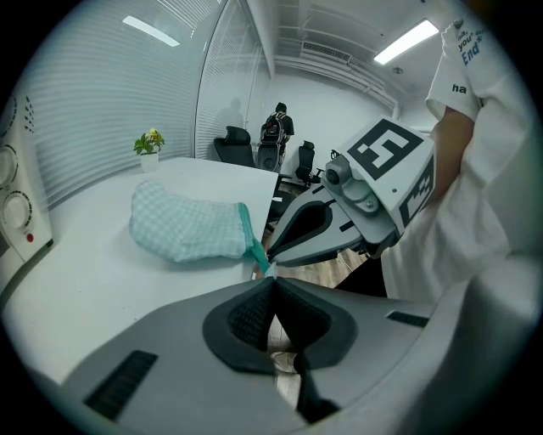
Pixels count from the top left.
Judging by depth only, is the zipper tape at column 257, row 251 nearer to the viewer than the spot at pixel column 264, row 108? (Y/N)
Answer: Y
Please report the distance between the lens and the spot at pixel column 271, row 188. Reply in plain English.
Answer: The distance between the lens and the spot at pixel column 271, row 188 is 41.6 cm.
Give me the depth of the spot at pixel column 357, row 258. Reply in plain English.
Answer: The distance between the lens and the spot at pixel column 357, row 258 is 137.7 cm.
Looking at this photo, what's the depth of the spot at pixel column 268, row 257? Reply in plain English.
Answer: The distance from the camera to the spot at pixel column 268, row 257 is 15.0 cm.
